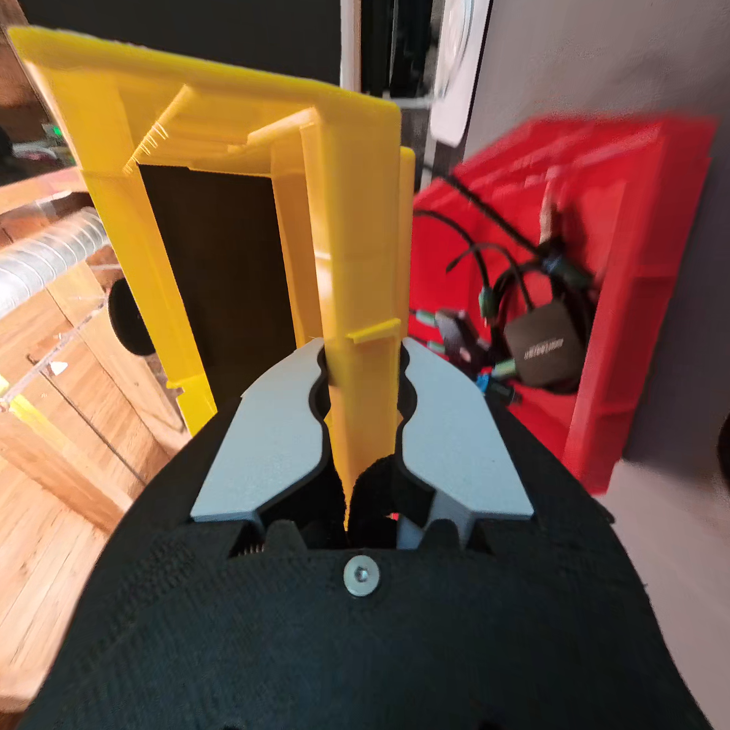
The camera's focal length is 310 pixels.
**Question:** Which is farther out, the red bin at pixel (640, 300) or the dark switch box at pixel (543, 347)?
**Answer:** dark switch box

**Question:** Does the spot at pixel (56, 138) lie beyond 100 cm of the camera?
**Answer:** yep

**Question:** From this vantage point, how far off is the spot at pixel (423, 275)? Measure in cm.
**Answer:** 42.8

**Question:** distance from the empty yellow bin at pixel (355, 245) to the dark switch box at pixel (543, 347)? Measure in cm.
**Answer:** 22.2

